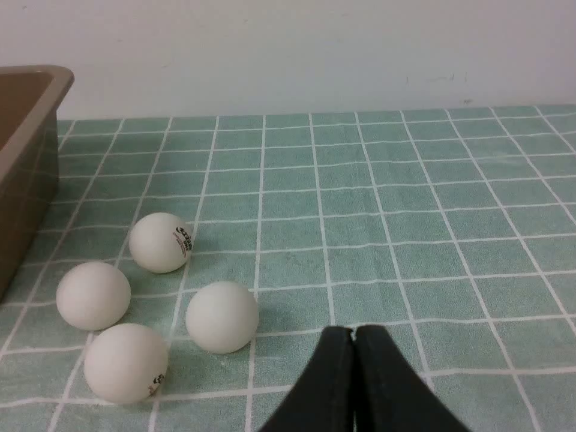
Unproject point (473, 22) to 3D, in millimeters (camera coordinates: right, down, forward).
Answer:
(187, -196, 542)

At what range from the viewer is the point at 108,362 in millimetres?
278

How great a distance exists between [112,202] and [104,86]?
0.606 ft

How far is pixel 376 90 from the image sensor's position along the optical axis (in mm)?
587

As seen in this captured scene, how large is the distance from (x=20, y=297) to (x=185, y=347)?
124mm

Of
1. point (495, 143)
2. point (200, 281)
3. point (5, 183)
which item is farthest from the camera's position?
point (495, 143)

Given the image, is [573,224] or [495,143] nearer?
[573,224]

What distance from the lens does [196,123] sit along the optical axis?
57.5 cm

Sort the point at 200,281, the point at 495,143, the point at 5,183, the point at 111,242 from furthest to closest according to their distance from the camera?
1. the point at 495,143
2. the point at 111,242
3. the point at 200,281
4. the point at 5,183

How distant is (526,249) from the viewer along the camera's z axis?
378 mm

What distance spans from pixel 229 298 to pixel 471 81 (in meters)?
0.406

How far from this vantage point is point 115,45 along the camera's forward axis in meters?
0.561

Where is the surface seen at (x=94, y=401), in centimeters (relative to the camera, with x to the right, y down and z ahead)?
(-10.1, 9.8, 29.7)

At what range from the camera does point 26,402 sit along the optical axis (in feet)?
0.984

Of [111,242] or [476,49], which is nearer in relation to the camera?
[111,242]

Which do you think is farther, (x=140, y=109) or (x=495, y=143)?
(x=140, y=109)

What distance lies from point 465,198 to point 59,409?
0.320 metres

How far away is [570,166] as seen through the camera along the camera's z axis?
0.467 m

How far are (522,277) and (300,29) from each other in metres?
0.333

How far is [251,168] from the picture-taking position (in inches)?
19.39

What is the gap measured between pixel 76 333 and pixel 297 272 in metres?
0.141

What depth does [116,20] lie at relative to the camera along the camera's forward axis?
1.793 feet

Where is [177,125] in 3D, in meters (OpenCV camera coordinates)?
(-0.112, -0.093, 0.574)
